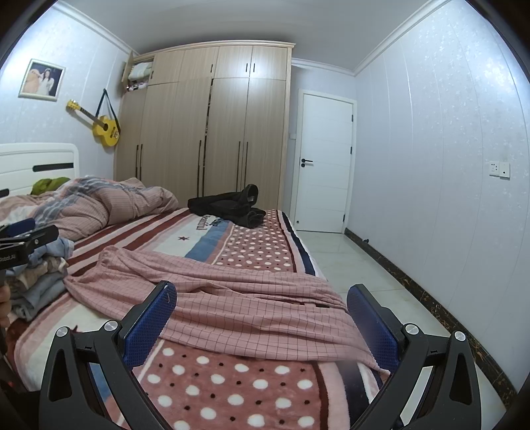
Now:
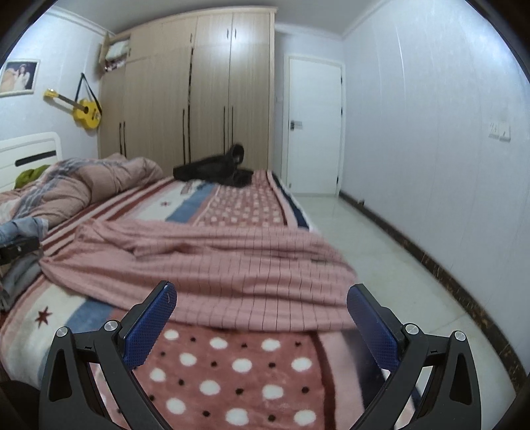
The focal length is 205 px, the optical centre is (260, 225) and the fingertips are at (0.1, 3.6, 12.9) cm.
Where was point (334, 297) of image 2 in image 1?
[332, 336]
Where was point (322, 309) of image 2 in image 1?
[322, 345]
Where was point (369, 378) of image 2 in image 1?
[354, 396]
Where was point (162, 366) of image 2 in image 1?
[196, 384]
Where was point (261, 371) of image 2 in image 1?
[275, 388]
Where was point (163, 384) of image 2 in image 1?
[197, 397]
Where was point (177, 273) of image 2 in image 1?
[204, 311]
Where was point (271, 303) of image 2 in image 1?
[282, 338]
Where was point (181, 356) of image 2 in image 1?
[212, 376]
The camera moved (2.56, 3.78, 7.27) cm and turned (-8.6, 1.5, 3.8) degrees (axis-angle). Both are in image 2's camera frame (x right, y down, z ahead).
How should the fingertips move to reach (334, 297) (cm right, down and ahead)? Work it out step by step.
In image 1: (332, 336)
Lens distortion: too large to triangulate
Estimated depth ≈ 24.7 cm
Right of the camera ≈ 9.9 cm
Down from the camera ≈ 9.7 cm
Offset = (right, down, depth) − fingertips = (9.9, 9.7, 24.7) − (0.1, 3.6, 12.9) = (9.8, 6.1, 11.8) cm
Between the fingers? no
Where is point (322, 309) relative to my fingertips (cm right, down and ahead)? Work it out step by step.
In image 1: (322, 345)
Lens distortion: too large to triangulate
Estimated depth ≈ 23.3 cm
Right of the camera ≈ 7.8 cm
Down from the camera ≈ 10.6 cm
Offset = (right, down, depth) − fingertips = (7.8, 10.6, 23.3) − (0.1, 3.6, 12.9) = (7.7, 7.0, 10.4) cm
Between the fingers? no
